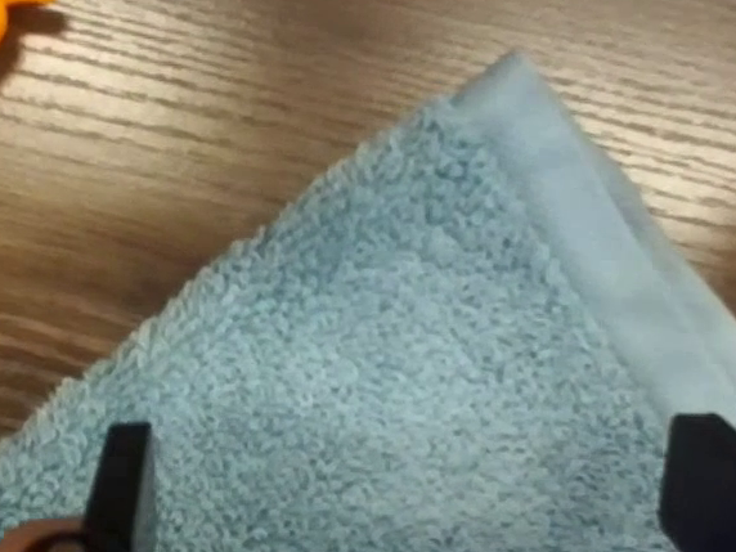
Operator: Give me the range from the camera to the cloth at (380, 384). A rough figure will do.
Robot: 19 cm
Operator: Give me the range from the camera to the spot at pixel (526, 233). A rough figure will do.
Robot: 19 cm
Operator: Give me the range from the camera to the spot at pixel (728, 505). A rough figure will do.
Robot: 15 cm
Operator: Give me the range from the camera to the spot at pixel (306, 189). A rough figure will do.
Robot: 19 cm
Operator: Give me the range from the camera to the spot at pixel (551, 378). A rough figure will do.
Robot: 19 cm
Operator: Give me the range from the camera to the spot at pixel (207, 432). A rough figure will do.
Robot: 18 cm
